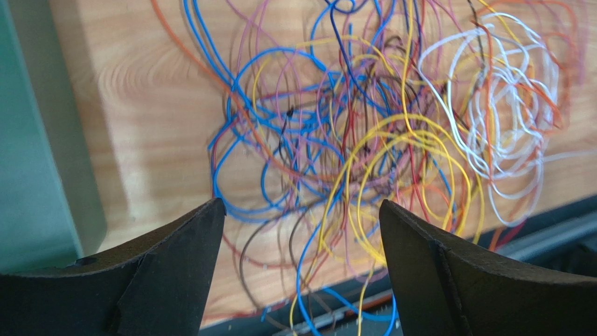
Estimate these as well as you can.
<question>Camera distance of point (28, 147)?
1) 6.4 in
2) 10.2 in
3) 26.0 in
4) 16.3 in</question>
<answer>1</answer>
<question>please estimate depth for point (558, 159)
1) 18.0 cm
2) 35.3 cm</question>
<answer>2</answer>
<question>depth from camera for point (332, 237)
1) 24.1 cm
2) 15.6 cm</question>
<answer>1</answer>
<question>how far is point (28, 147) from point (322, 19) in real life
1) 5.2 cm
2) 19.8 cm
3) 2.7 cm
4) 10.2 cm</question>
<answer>2</answer>
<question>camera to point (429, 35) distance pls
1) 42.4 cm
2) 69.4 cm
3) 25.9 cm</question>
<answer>3</answer>
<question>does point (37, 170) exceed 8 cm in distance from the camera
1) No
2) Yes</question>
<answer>2</answer>
